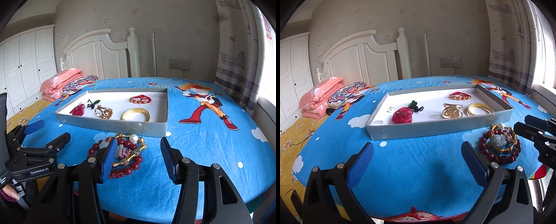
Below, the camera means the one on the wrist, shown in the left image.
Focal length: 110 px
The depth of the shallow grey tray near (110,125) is 0.19 m.
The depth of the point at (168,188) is 0.10 m.
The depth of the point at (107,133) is 0.20 m.
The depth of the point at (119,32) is 0.81 m.
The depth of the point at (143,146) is 0.15 m.
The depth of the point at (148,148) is 0.16 m.
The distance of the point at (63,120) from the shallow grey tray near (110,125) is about 0.15 m.
